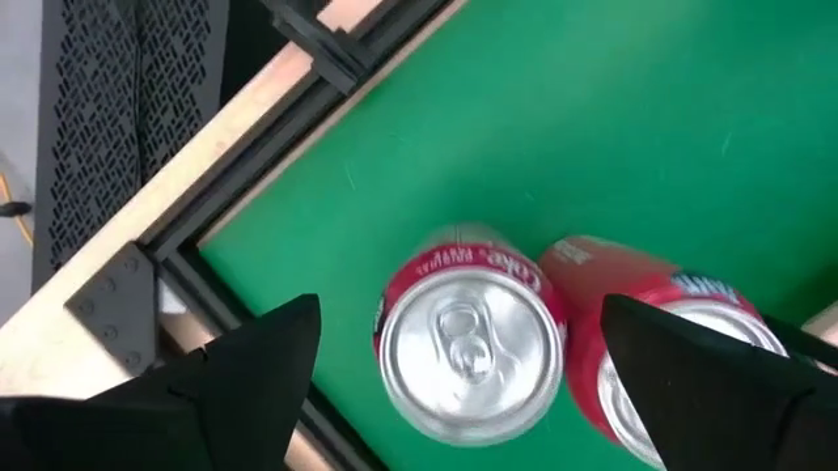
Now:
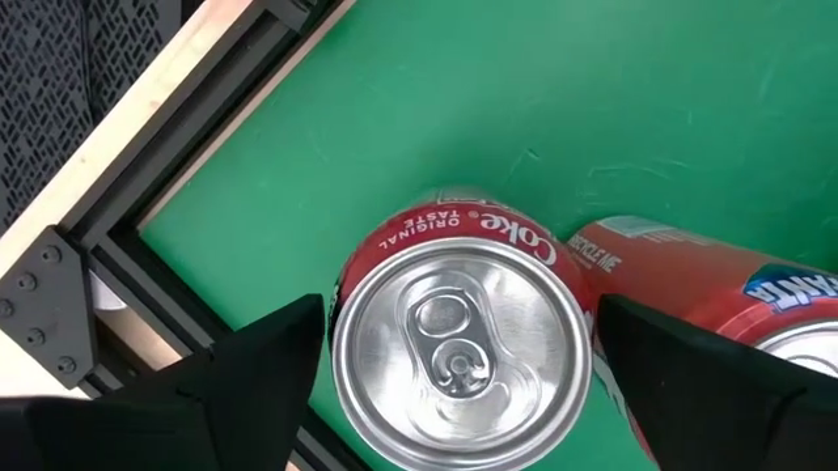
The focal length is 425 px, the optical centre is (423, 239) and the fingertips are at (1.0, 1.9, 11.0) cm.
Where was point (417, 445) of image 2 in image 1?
[439, 419]
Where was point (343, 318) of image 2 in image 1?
[388, 324]
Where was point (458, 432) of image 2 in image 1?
[467, 409]
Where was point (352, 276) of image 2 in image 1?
[394, 293]
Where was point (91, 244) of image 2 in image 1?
[162, 256]
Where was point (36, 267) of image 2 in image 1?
[115, 274]
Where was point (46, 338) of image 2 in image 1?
[118, 334]
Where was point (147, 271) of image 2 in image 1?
[206, 281]
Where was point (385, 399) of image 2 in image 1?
[417, 384]
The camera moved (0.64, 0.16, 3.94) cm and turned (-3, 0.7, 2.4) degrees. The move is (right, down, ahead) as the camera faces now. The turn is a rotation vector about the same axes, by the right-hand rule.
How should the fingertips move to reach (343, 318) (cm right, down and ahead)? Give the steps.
Match in image 1: (388, 324)
Lens distortion: small
With the camera's turn undone = (388, 324) rotated by (3, -0.7, -2.4) degrees = (386, 303)
Shift in x = 386 - 343 = 43 px
Pixels from centre = 386 - 423 = -37 px
Depth = (focal length * move right - pixels from centre * move ahead) / shift = (425 * 0.64 - (-37) * 3.94) / 43 = (272 - (-145.78)) / 43 = 417.78 / 43 = 9.7 cm
Right of the camera = (x - centre x) * depth / focal length = (343 - 423) * 9.7 / 425 = -1.8 cm
Down from the camera = (y - centre y) * depth / focal length = (318 - 239) * 9.7 / 425 = 1.8 cm
Offset = (right, down, depth) - fingertips = (-1.8, 1.8, 9.7) - (1.0, 1.9, 11.0) = (-2.8, -0.1, -1.3) cm
Would closing now pinch that exact spot? maybe
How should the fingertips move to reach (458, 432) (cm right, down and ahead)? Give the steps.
Match in image 1: (467, 409)
Lens distortion: small
With the camera's turn undone = (467, 409) rotated by (3, -0.7, -2.4) degrees = (467, 382)
Shift in y = 382 - 432 = -50 px
Pixels from centre = 382 - 239 = 143 px
Depth = (focal length * move down - pixels from centre * move ahead) / shift = (425 * 0.16 - 143 * 3.94) / (-50) = (68 - 563.42) / (-50) = -495.42 / (-50) = 9.9 cm
Right of the camera = (x - centre x) * depth / focal length = (458 - 423) * 9.9 / 425 = 0.8 cm
Down from the camera = (y - centre y) * depth / focal length = (432 - 239) * 9.9 / 425 = 4.5 cm
Offset = (right, down, depth) - fingertips = (0.8, 4.5, 9.9) - (1.0, 1.9, 11.0) = (-0.2, 2.6, -1.1) cm
Would closing now pinch that exact spot? no
